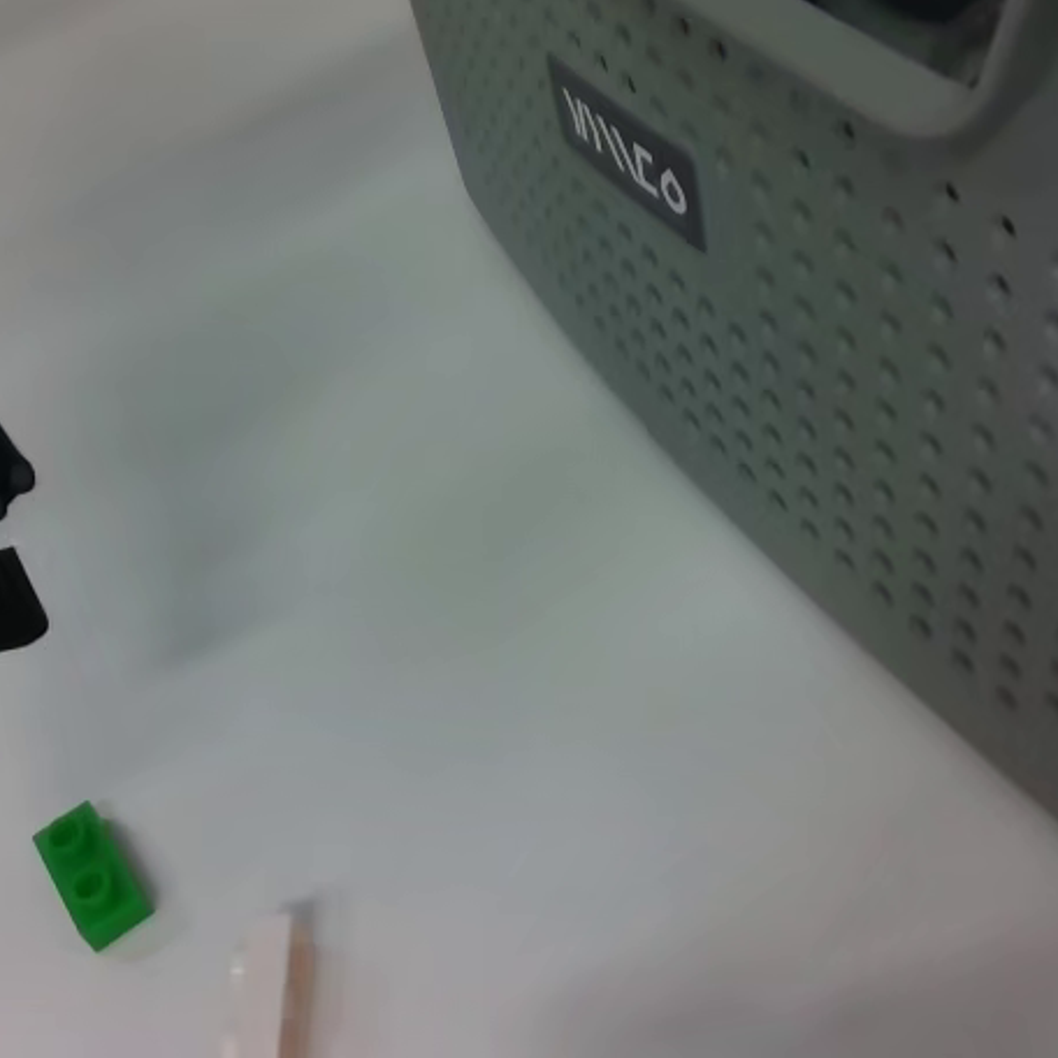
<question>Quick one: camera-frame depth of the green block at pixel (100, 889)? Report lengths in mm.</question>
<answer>320 mm.</answer>
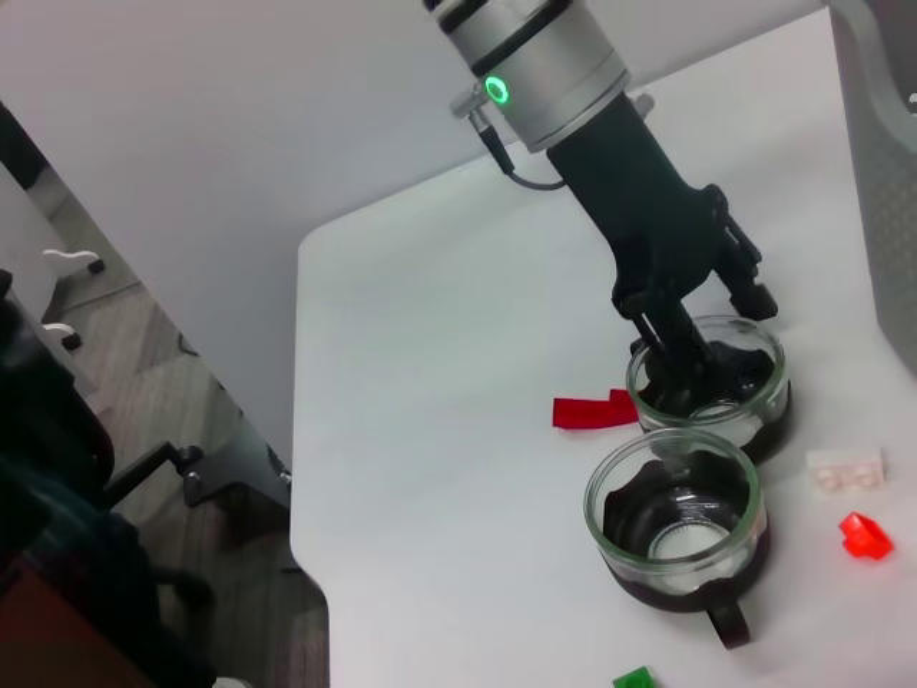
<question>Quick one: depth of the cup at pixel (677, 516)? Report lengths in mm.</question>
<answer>418 mm.</answer>
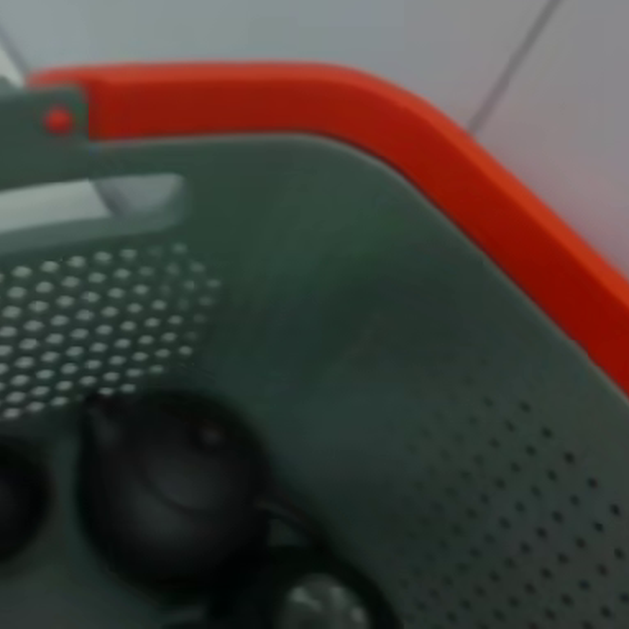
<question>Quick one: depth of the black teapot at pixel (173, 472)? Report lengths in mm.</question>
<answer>368 mm.</answer>
